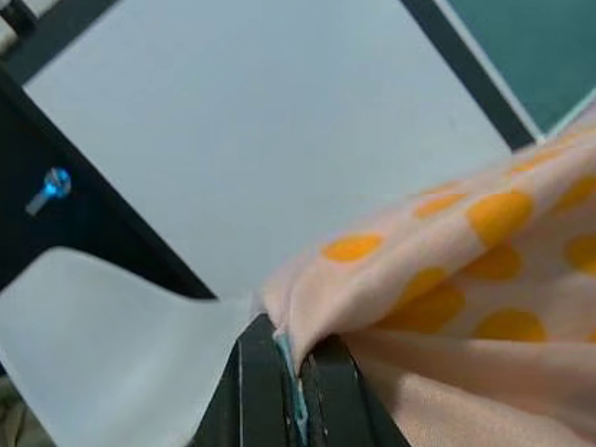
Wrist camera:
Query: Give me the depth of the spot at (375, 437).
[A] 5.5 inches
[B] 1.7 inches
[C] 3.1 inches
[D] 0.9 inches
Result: [C] 3.1 inches
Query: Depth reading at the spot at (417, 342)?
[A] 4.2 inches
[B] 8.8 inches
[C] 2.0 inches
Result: [A] 4.2 inches
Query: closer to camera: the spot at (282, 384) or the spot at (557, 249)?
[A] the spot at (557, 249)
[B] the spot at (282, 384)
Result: [B] the spot at (282, 384)
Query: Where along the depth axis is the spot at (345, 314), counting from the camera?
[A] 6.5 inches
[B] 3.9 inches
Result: [B] 3.9 inches
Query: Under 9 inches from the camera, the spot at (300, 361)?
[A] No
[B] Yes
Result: [B] Yes
